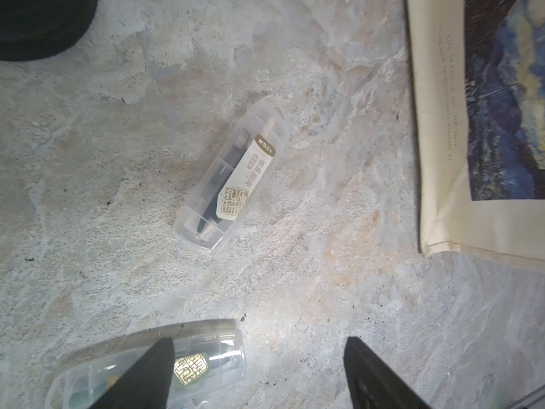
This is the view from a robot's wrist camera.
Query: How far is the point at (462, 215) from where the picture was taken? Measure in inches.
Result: about 10.8 in
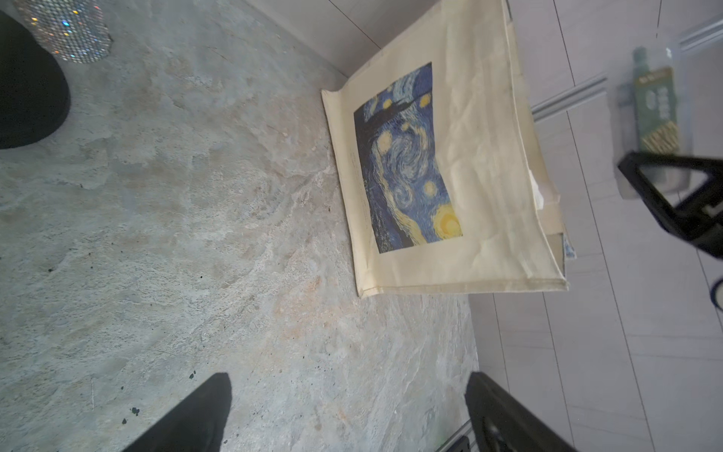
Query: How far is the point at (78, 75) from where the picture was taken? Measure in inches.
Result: about 9.2 in
